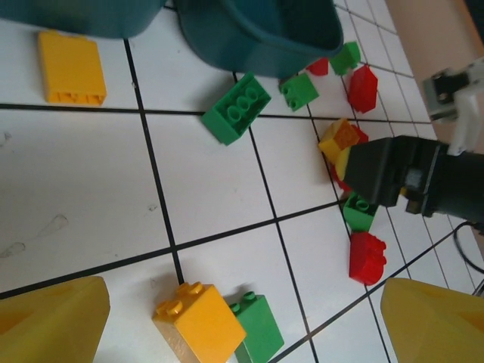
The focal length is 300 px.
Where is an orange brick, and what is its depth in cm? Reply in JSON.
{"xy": [198, 318], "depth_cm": 16.4}
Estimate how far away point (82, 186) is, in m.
0.177
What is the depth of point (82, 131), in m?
0.186
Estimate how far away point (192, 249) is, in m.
0.208
